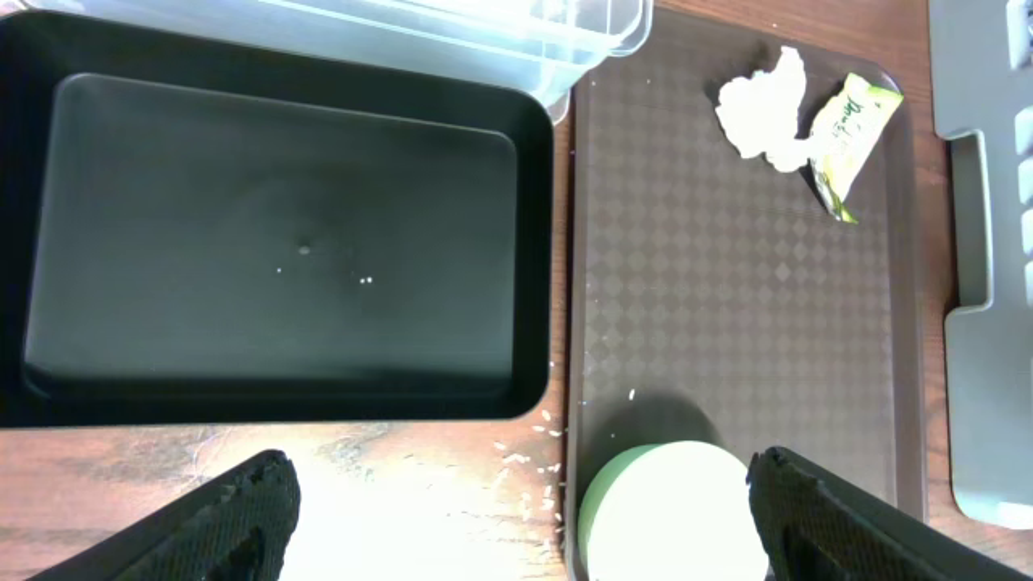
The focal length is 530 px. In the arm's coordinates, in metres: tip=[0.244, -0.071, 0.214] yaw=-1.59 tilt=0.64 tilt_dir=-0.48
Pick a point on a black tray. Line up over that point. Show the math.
Black tray: pixel (278, 208)
Going straight down, the gripper lands at: (397, 388)
Gap right in the image ≈ -0.069 m
Gap up in the image ≈ 0.100 m
Image right, in the arm's axes = (cos(yaw), sin(yaw)) = (cos(-1.59), sin(-1.59)) = (-0.019, -1.000)
Image up, in the arm's axes = (-sin(yaw), cos(yaw)) = (1.000, -0.019)
Move = gap right × image right + gap up × image up = -0.069 × (-0.019, -1.000) + 0.100 × (1.000, -0.019) = (0.101, 0.067) m
Goal = tip + move = (0.244, -0.071) + (0.101, 0.067) = (0.345, -0.004) m
Length of the move = √(0.101² + 0.067²) = 0.121 m
Lined up before moving (within 0.02 m)? 0.121 ≥ 0.02, so no
